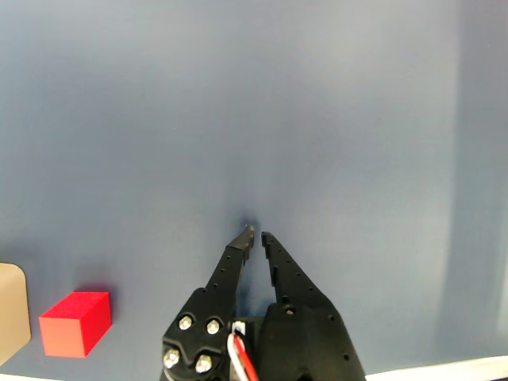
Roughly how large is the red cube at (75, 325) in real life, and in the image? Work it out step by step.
Actual size ≈ 4.8 cm
Edge pixels: (73, 292), (77, 357)
Size in the image = √((77 - 73)² + (357 - 292)²) = 65 px
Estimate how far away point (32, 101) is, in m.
0.15
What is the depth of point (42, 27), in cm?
14.6
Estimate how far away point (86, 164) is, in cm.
15.5
